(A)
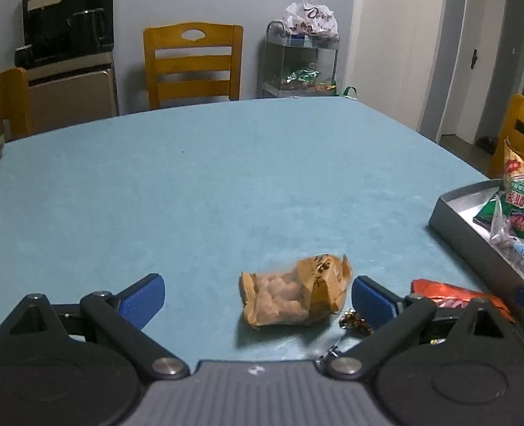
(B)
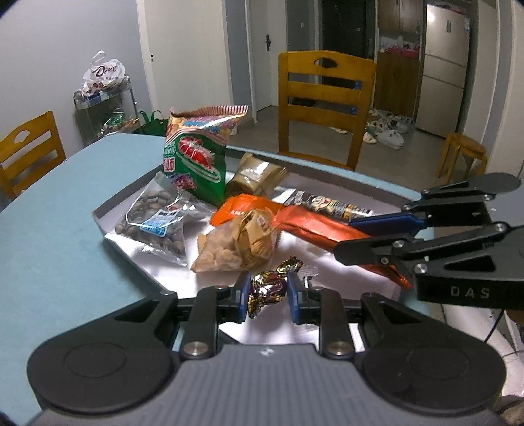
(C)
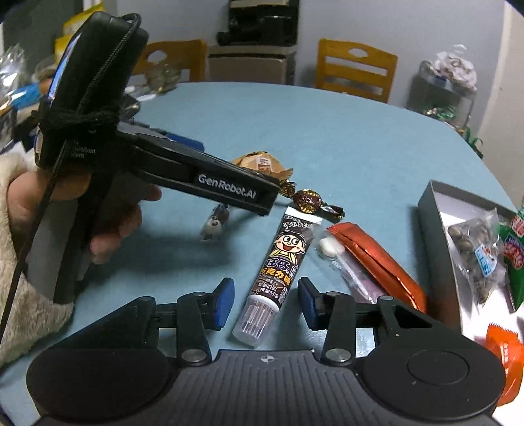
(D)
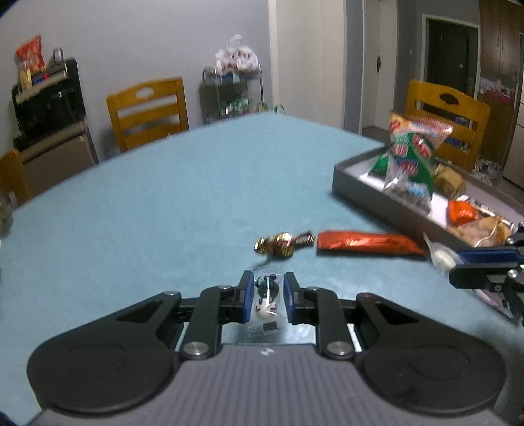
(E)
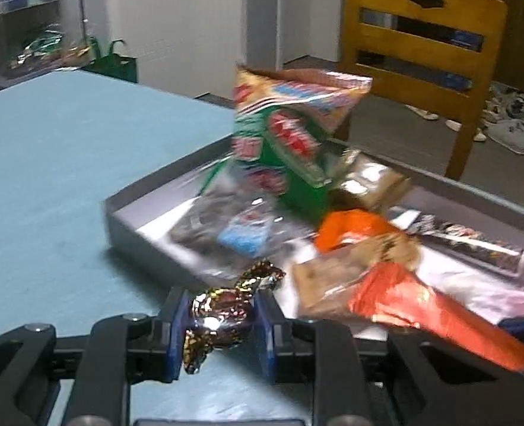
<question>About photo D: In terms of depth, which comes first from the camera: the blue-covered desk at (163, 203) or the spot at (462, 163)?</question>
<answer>The blue-covered desk at (163, 203)</answer>
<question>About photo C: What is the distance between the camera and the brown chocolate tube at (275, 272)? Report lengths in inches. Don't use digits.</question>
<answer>Six inches</answer>
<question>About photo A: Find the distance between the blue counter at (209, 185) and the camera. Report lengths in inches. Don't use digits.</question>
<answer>Fourteen inches</answer>
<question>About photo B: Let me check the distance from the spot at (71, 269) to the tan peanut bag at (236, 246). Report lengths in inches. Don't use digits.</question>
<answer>Eight inches</answer>
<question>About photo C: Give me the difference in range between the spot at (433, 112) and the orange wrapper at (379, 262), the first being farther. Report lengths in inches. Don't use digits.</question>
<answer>Thirty-four inches</answer>
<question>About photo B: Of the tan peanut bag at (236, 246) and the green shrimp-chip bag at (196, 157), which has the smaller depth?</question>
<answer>The tan peanut bag</answer>
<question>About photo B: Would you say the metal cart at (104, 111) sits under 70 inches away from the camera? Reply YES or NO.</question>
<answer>YES</answer>
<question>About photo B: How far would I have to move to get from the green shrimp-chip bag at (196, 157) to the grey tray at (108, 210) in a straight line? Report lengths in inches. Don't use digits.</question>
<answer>Five inches</answer>
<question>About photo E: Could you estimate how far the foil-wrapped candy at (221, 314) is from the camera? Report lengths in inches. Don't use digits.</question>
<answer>Six inches</answer>
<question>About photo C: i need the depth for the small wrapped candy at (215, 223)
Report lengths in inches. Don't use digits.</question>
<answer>Eight inches</answer>
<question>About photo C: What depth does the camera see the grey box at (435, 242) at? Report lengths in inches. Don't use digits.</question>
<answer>Seven inches</answer>
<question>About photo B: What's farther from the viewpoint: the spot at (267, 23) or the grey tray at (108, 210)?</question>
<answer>The spot at (267, 23)</answer>
